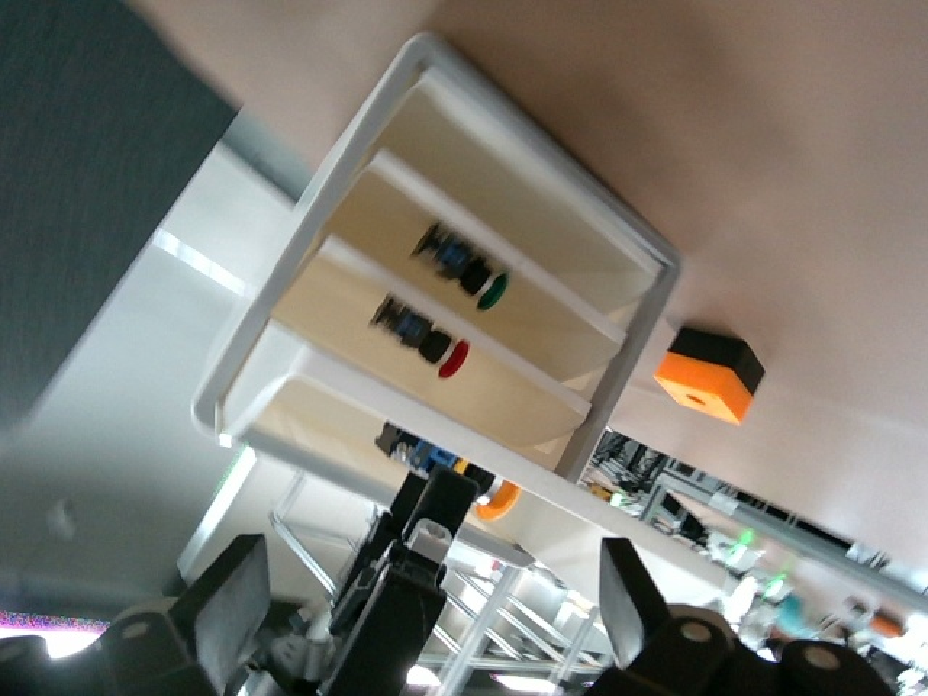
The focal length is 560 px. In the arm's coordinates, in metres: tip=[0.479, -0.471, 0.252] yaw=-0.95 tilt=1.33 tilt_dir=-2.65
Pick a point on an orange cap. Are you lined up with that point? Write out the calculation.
Orange cap: pixel (498, 500)
Going straight down, the gripper lands: above the picture
Gap right in the picture ≈ 0.019 m
Gap up in the picture ≈ -0.149 m
Picture right, in the arm's axes = (cos(yaw), sin(yaw)) = (cos(-0.95), sin(-0.95)) = (0.582, -0.813)
Picture up, in the arm's axes = (-sin(yaw), cos(yaw)) = (0.813, 0.582)
Move = gap right × picture right + gap up × picture up = 0.019 × (0.582, -0.813) + (-0.149) × (0.813, 0.582) = (-0.110, -0.102) m
Target = tip + move = (0.479, -0.471) + (-0.110, -0.102) = (0.369, -0.573) m
Length of the move = √((-0.110)² + (-0.102)²) = 0.150 m
Lined up (within 0.02 m)? 0.150 ≥ 0.02, so no
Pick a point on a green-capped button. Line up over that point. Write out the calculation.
Green-capped button: pixel (467, 273)
Going straight down, the gripper lands: above the picture
Gap right in the picture ≈ -0.078 m
Gap up in the picture ≈ -0.267 m
Picture right, in the arm's axes = (cos(yaw), sin(yaw)) = (cos(-0.95), sin(-0.95)) = (0.582, -0.813)
Picture up, in the arm's axes = (-sin(yaw), cos(yaw)) = (0.813, 0.582)
Move = gap right × picture right + gap up × picture up = -0.078 × (0.582, -0.813) + (-0.267) × (0.813, 0.582) = (-0.262, -0.092) m
Target = tip + move = (0.479, -0.471) + (-0.262, -0.092) = (0.217, -0.563) m
Length of the move = √((-0.262)² + (-0.092)²) = 0.278 m
Lined up already (within 0.02 m)? 0.278 ≥ 0.02, so no
